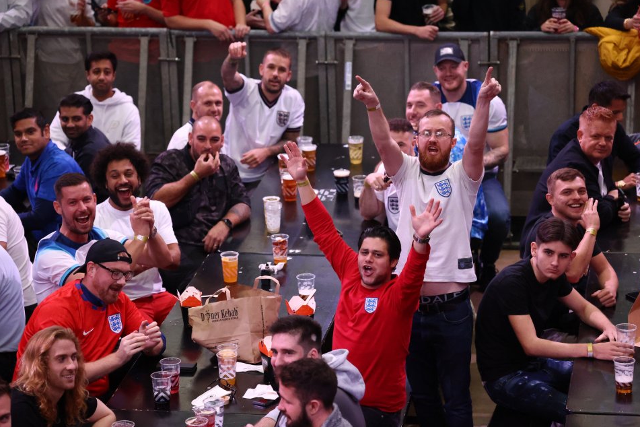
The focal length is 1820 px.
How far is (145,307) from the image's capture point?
12.5 meters

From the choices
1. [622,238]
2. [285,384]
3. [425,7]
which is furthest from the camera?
[425,7]

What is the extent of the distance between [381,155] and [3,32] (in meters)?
10.8

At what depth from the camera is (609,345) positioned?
9906 mm

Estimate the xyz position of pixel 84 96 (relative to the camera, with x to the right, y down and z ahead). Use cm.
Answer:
(-211, -105, 1631)

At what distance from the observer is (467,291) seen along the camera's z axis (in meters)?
10.8

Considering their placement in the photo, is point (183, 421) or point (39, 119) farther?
point (39, 119)

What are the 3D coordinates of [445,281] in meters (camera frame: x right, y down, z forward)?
(0.73, 0.40, 10.54)

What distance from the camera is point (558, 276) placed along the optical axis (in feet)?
34.7

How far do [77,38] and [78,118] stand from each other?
4.94m

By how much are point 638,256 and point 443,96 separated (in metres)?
3.90

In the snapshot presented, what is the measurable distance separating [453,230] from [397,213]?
2.19 m

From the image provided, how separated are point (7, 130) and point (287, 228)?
831 centimetres

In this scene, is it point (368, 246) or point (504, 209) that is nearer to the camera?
point (368, 246)

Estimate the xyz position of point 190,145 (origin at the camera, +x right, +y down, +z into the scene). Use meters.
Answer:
(-1.03, -0.54, 14.48)

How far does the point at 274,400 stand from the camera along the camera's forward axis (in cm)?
931

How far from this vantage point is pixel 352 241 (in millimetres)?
12992

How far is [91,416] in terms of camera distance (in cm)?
909

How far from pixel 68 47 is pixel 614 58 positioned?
20.6ft

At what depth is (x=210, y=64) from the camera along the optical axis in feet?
67.3

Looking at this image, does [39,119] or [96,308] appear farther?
[39,119]

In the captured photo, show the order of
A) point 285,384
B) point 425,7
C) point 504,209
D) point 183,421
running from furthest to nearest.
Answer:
1. point 425,7
2. point 504,209
3. point 183,421
4. point 285,384

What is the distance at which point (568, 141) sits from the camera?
14.6 metres
